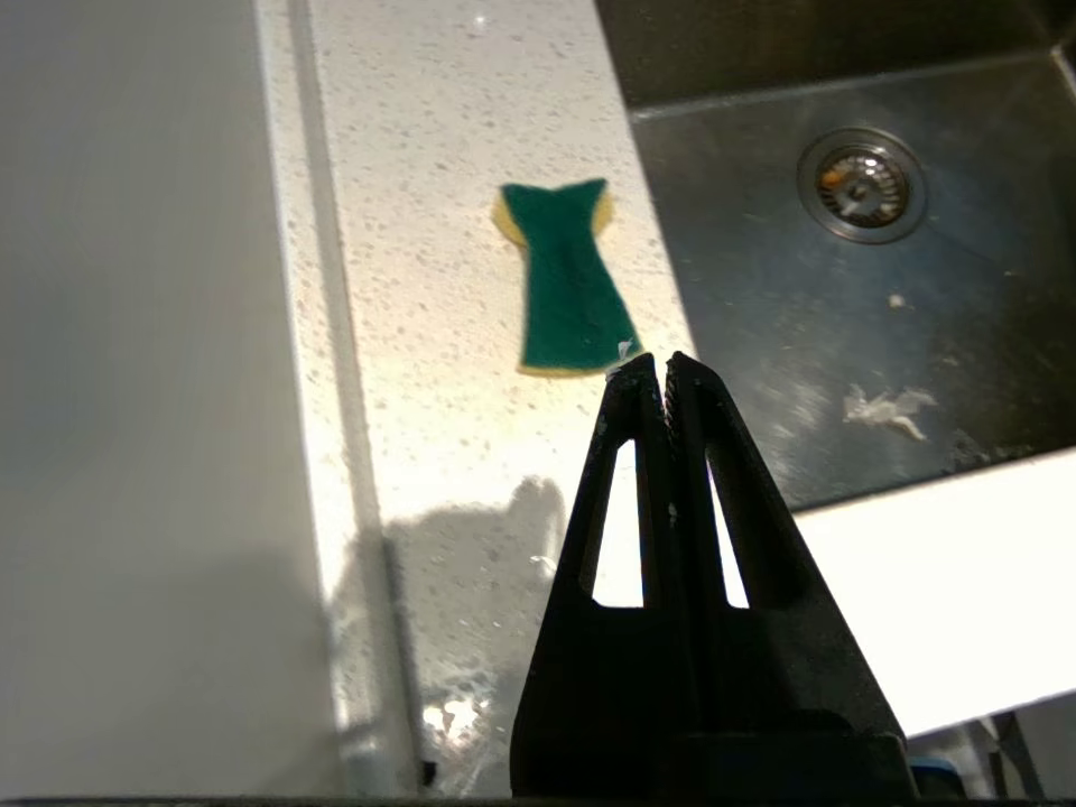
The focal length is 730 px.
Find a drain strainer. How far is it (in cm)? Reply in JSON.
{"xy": [860, 177], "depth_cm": 62.7}
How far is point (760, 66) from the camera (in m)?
0.609
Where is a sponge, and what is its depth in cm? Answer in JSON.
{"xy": [581, 337], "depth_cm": 29.5}
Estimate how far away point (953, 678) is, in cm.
30.4
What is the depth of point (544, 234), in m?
0.306
